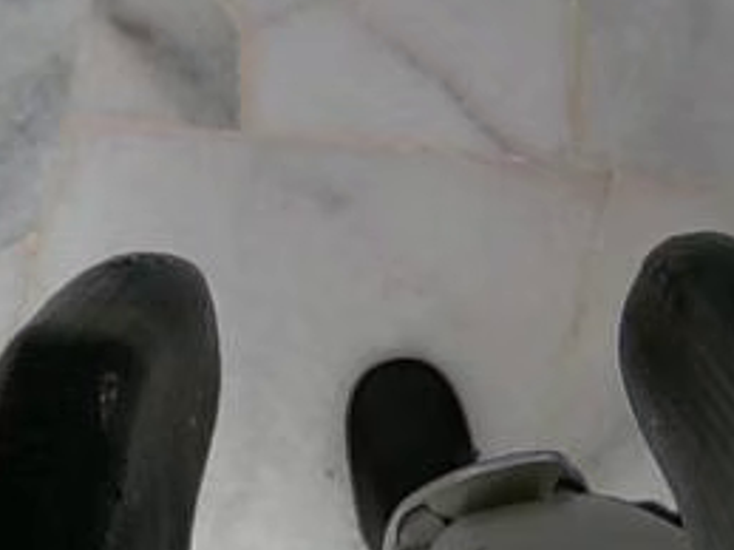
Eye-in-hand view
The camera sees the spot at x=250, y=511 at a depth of 0.680 meters.
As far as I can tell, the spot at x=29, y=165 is 0.686 meters from the camera.
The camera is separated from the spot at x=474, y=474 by 0.358 meters.
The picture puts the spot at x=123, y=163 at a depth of 0.685 meters.
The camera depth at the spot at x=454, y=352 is 0.681 meters.
